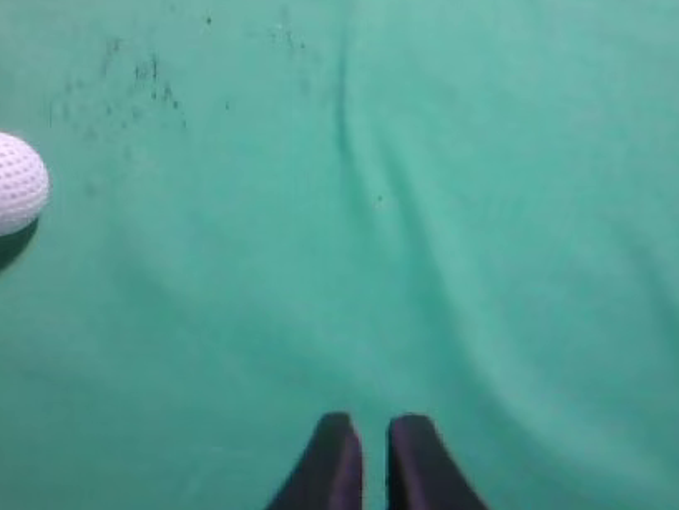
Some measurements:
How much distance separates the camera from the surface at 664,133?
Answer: 14 inches
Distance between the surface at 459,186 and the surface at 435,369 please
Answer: 3 inches
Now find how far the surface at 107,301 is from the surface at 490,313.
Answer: 6 inches
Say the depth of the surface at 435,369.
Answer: 13 inches
